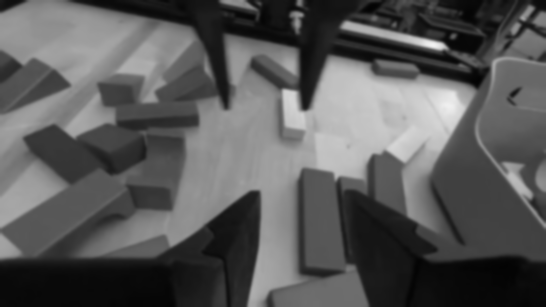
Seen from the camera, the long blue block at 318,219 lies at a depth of 0.213m.
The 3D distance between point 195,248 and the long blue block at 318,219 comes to 0.161m.
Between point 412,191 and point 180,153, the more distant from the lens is point 412,191.
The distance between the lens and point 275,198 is 0.236m.
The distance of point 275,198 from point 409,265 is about 0.178m.
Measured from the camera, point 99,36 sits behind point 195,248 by 0.303m.
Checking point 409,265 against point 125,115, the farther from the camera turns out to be point 125,115.
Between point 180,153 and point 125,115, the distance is 0.072m.
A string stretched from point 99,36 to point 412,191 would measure 0.429m.
